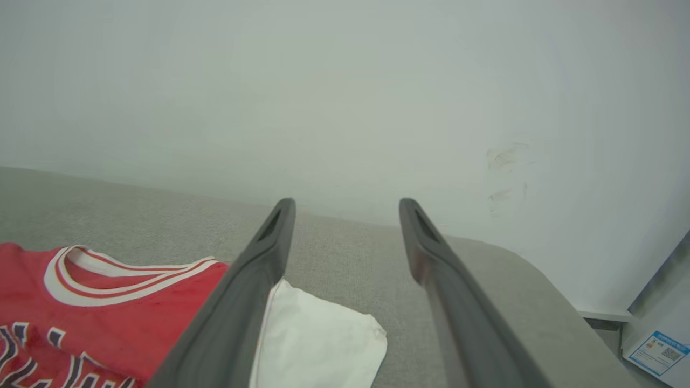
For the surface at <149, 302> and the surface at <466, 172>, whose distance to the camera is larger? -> surface at <466, 172>
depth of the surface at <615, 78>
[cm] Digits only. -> 48.7
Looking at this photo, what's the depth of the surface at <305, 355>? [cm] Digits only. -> 22.0
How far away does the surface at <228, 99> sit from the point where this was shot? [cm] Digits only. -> 56.2
